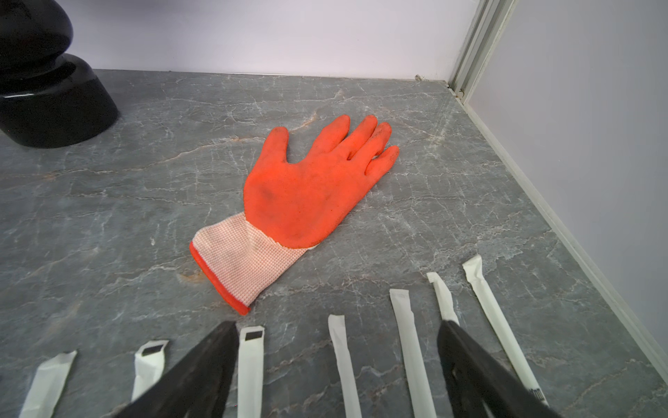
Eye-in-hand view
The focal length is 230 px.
[request] Tell me the sideways offset of the orange glove at (300, 198) relative to the end effector.
[reply] Left by 1.2in
[request] Along the approach axis, how far is the orange glove at (300, 198) ahead of the jaws?
[reply] 4.7in
